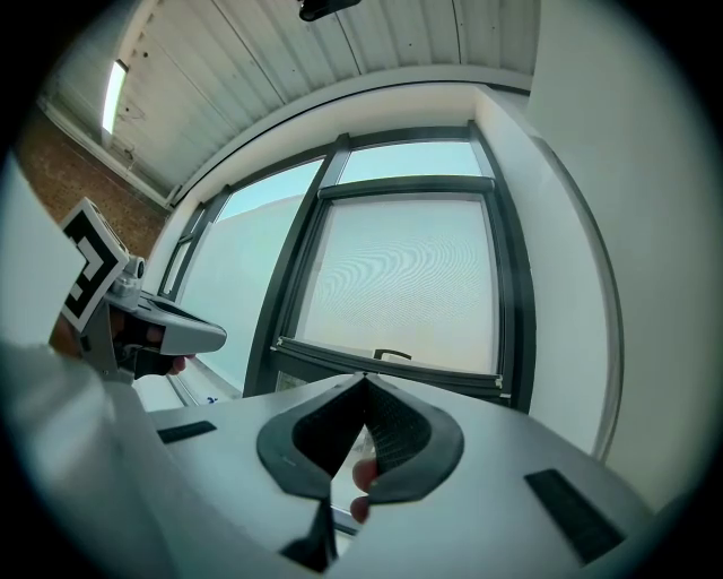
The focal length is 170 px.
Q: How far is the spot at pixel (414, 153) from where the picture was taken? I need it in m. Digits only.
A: 0.902
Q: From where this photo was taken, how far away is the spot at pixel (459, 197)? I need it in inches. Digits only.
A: 26.1
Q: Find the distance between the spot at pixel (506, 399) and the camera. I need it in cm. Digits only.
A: 34.2
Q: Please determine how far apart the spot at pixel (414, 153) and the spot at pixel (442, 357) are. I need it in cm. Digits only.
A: 118.0
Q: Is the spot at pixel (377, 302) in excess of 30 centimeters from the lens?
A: yes
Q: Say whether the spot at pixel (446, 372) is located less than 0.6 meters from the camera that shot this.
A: yes
